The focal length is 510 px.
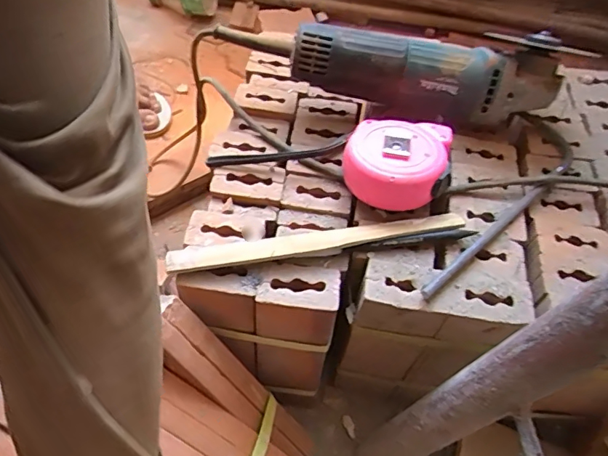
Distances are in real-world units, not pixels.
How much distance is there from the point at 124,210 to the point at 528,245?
33.4cm

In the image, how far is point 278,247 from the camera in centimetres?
40.1

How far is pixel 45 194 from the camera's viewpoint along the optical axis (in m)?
0.196

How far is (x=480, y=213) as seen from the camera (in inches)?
17.11

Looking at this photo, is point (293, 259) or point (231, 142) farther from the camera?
point (231, 142)

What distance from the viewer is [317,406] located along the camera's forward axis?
22.69 inches

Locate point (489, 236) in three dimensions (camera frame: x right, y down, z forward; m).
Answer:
(0.154, 0.007, 0.425)

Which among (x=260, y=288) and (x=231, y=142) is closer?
(x=260, y=288)

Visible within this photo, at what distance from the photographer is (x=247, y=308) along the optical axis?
404 millimetres

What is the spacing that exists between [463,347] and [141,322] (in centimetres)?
29.0

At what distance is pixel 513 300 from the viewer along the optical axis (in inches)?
15.42

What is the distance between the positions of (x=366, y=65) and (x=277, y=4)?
0.606 metres

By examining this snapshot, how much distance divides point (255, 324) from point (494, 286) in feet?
0.632

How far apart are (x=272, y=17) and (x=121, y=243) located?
832 mm

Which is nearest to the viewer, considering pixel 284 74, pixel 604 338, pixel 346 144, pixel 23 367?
pixel 23 367

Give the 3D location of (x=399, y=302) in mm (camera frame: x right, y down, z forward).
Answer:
(73, 57, 387)

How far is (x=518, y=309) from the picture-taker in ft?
1.278

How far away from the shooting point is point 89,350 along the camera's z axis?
0.231 meters

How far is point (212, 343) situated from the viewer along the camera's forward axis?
407mm

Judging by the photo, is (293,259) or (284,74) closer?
(293,259)

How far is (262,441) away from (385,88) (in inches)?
12.91

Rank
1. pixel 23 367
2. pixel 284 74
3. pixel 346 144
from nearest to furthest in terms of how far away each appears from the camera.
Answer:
pixel 23 367 → pixel 346 144 → pixel 284 74

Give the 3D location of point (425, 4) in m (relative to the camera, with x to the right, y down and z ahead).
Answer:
(0.232, -0.426, 0.970)
